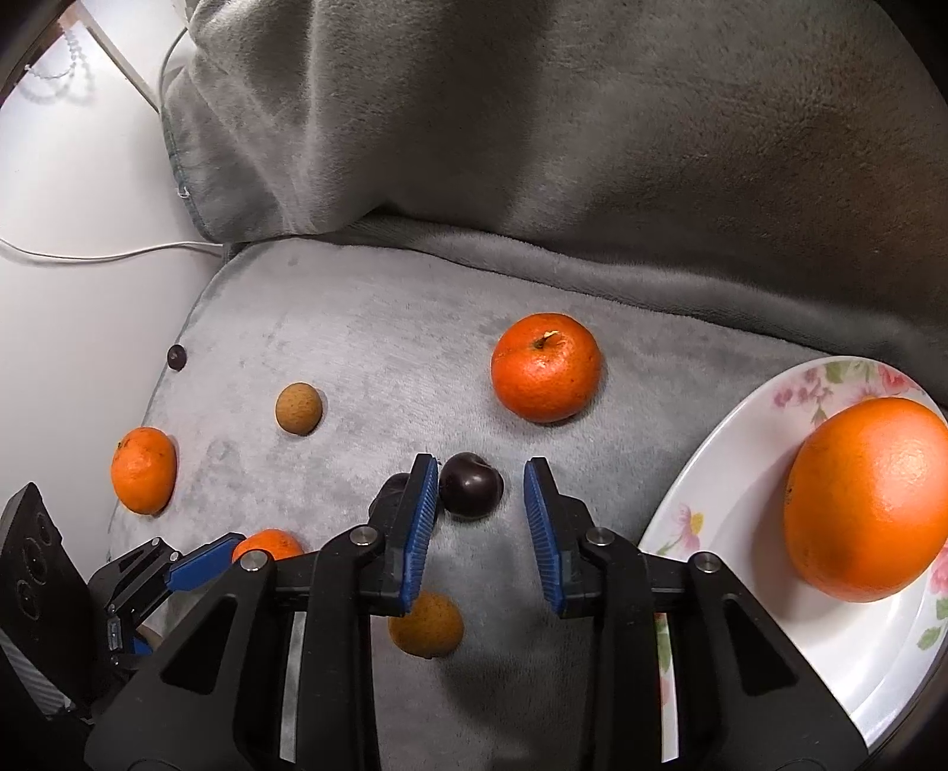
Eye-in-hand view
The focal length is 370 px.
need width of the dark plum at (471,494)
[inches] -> 1.0 in
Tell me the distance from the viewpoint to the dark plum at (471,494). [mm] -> 124 mm
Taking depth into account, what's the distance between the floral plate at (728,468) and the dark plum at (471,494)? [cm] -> 8.7 cm
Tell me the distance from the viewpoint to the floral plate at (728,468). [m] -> 0.090 m
